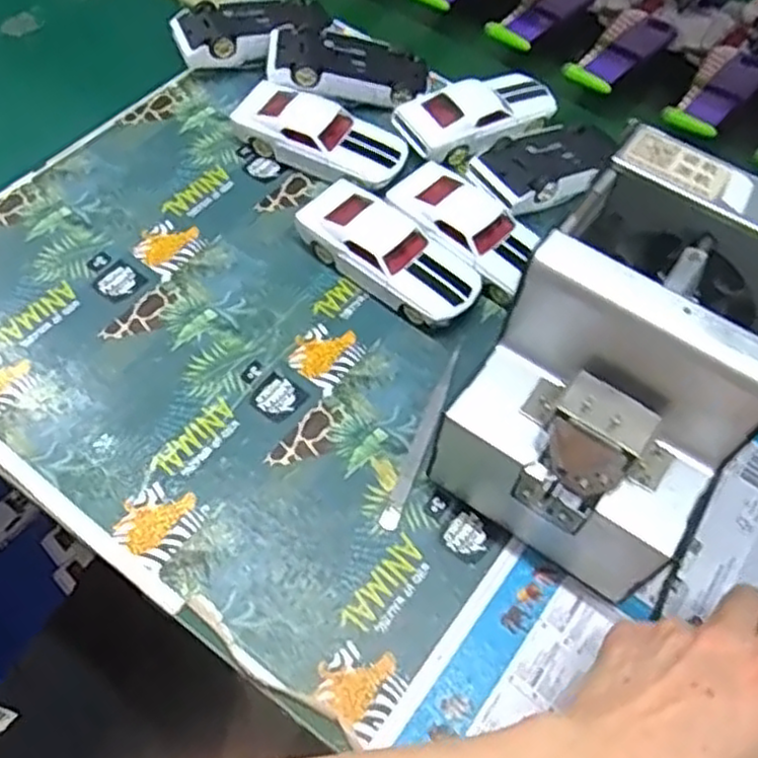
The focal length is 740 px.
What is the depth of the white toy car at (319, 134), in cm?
54.5
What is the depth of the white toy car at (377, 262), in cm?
49.2
